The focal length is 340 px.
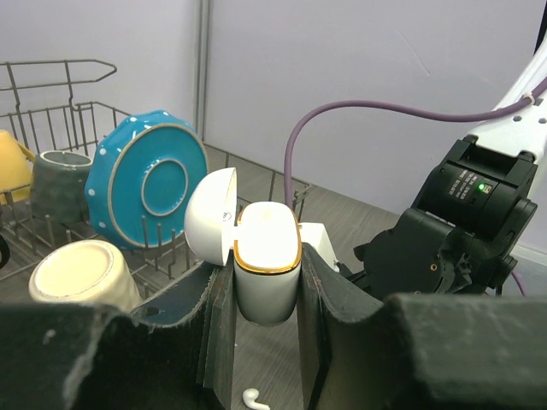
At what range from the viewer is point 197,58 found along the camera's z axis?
932mm

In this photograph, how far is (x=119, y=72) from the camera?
74.2 cm

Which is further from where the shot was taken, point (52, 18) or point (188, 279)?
point (52, 18)

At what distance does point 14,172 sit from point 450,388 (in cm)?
62.9

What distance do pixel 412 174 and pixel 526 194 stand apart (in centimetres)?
50.7

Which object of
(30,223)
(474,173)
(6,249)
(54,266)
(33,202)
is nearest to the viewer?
(474,173)

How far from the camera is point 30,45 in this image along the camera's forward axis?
0.578 meters

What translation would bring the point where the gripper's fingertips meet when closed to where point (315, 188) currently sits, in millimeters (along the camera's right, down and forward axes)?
(108, -65, 698)

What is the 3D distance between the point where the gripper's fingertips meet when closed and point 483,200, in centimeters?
21.5

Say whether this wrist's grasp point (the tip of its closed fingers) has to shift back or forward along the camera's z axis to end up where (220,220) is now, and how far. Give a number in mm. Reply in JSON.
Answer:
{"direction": "back", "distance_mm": 48}

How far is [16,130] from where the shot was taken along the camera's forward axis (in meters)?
0.598

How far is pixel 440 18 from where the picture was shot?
65.0 centimetres

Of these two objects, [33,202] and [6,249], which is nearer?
[6,249]

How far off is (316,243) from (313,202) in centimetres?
45.8

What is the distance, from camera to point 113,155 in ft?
1.235

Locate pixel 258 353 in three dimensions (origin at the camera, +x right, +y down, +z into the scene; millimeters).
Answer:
(-19, 178, 406)

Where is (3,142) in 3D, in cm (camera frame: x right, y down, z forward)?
(-40.3, -9.6, 49.3)

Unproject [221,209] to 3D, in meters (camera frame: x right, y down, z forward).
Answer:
(-0.016, 0.001, 0.104)

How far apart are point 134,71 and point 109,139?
481 millimetres

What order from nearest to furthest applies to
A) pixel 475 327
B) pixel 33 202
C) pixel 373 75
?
pixel 475 327 → pixel 33 202 → pixel 373 75

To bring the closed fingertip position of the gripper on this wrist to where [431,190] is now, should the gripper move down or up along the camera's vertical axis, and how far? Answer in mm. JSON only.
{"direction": "up", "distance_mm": 32}

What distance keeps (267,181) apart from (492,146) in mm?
587

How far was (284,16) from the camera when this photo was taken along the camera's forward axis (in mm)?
799

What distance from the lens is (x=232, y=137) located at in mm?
995

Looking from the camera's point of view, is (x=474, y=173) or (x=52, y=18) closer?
(x=474, y=173)

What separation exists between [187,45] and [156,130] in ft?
1.938

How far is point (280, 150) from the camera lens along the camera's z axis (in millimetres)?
926
